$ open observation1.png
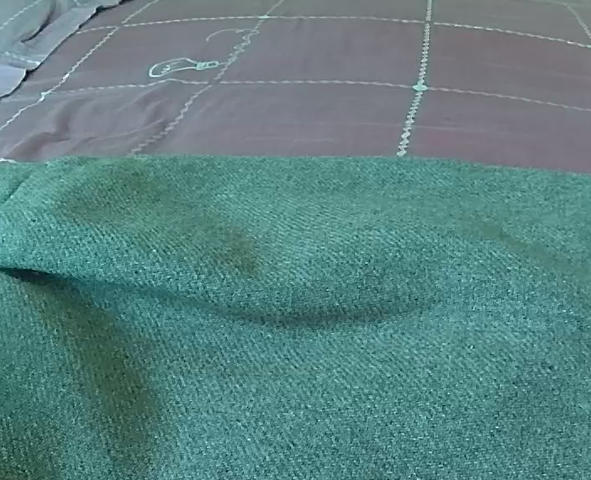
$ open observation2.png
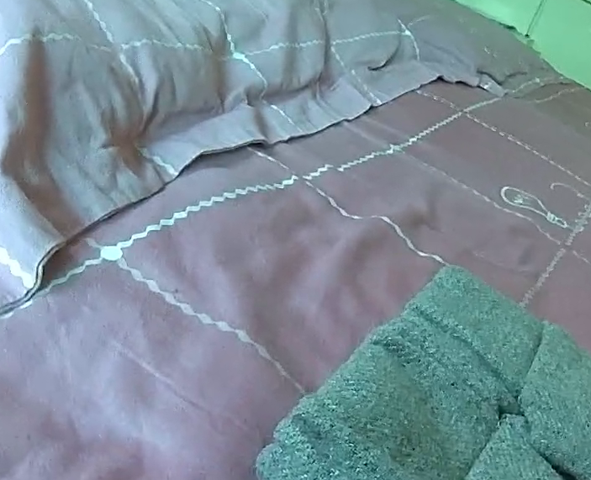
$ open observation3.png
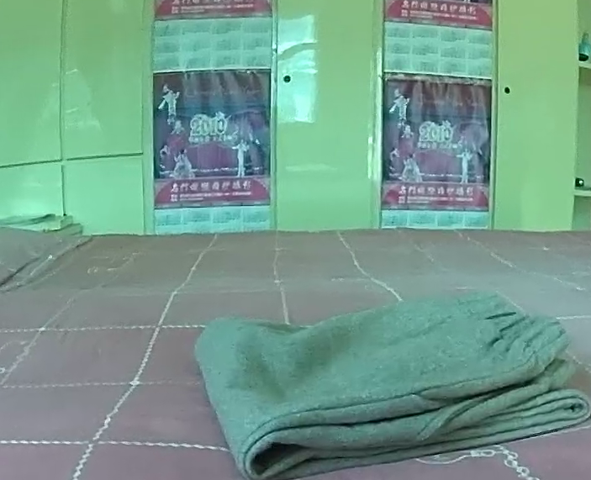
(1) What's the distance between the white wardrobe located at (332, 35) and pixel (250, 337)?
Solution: 167.2 cm
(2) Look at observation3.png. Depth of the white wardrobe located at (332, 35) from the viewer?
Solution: Depth: 202.1 cm.
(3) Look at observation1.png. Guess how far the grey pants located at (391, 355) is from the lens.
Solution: 17.2 cm.
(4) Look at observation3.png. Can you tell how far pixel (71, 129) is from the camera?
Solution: Depth: 196.7 cm.
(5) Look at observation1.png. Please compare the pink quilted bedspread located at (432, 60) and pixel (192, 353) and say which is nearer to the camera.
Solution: The nearer one is pixel (192, 353).
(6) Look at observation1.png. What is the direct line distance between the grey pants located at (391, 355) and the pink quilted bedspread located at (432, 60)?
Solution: Estimated: 34.5 cm.
